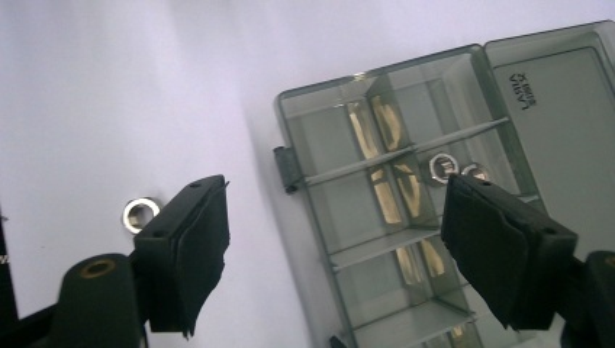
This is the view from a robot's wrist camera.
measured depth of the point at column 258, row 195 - 8.0 in
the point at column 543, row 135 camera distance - 9.0 in
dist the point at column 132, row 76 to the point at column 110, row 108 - 1.0 in
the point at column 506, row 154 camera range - 7.8 in
